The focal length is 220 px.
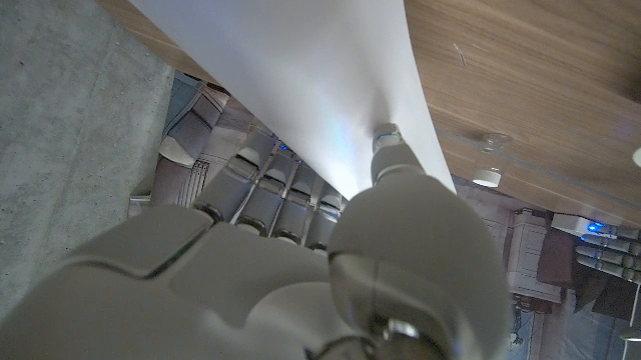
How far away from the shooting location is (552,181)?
0.494 metres

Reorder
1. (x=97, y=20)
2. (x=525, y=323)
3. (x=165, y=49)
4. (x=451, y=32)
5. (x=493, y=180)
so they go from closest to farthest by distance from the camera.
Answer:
(x=451, y=32)
(x=493, y=180)
(x=97, y=20)
(x=165, y=49)
(x=525, y=323)

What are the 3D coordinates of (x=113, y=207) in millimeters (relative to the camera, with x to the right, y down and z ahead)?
(-557, 56, 612)

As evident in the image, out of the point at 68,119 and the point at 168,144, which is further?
the point at 168,144

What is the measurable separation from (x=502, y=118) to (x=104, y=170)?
83.1 centimetres

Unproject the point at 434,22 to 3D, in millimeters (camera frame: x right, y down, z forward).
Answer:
(116, -148, 218)

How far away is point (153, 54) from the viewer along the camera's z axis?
1.917ft

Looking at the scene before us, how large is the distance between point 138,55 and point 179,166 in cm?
26.6

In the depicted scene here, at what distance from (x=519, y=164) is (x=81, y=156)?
36.88 inches

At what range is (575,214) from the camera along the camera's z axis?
26.24 inches

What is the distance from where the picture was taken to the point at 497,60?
0.770ft

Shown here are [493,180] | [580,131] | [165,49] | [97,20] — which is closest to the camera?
[580,131]

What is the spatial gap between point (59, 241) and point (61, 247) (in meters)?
0.018

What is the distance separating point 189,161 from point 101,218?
0.827 feet

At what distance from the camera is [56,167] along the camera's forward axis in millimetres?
442

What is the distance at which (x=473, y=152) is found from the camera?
48.7cm

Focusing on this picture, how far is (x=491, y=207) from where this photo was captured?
0.724 metres

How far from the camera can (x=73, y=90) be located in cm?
43.0

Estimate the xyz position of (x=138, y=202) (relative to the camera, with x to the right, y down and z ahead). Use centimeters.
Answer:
(-53.3, 4.8, 66.8)

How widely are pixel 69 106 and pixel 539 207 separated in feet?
4.147

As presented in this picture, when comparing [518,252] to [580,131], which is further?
[518,252]

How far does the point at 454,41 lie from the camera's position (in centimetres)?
23.1

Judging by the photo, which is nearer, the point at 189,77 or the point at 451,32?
the point at 451,32
